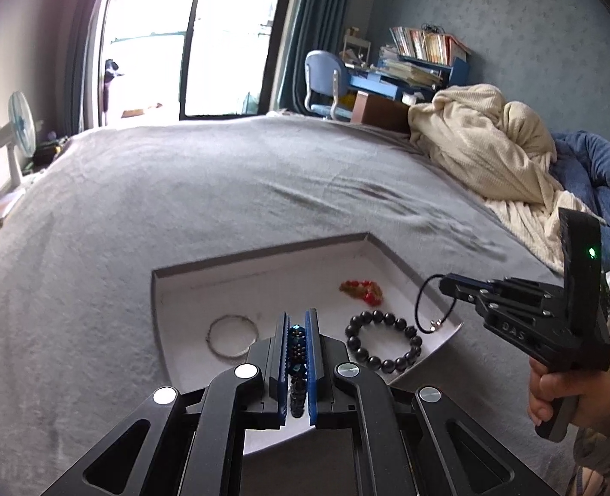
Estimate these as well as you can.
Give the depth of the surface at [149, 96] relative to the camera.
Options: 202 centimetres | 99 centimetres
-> 202 centimetres
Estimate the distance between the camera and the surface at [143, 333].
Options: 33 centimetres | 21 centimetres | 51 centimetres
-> 21 centimetres
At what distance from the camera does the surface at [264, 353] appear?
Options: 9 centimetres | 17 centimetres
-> 9 centimetres
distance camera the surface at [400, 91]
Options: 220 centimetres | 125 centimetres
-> 125 centimetres
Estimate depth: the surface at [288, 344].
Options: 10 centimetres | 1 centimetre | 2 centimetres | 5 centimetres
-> 10 centimetres
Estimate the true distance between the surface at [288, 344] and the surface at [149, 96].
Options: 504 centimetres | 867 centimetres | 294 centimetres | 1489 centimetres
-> 294 centimetres
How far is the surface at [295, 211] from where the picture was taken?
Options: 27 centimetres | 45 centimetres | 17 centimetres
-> 45 centimetres
